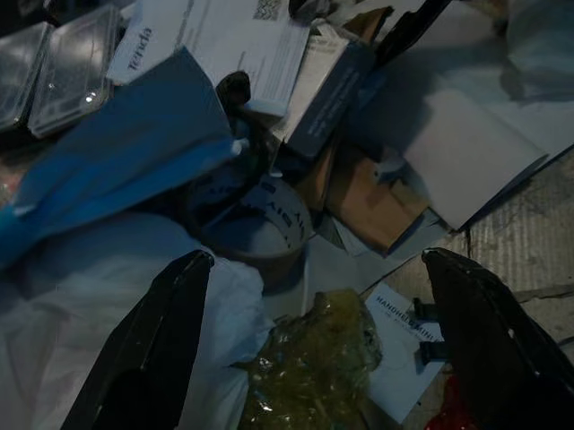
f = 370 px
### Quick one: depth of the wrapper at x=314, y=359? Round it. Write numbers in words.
Sixteen centimetres

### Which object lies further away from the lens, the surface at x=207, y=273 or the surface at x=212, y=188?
The surface at x=212, y=188

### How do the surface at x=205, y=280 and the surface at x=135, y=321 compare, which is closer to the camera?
The surface at x=135, y=321

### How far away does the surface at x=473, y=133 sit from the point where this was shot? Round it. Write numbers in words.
Twenty-two centimetres

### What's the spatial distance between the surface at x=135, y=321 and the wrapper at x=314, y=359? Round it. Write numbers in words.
Eleven centimetres

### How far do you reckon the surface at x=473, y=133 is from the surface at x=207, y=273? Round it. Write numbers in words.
Nineteen centimetres

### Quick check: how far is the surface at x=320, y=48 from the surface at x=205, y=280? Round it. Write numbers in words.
Eighteen centimetres

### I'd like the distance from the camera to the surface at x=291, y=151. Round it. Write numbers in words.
Twenty-four centimetres

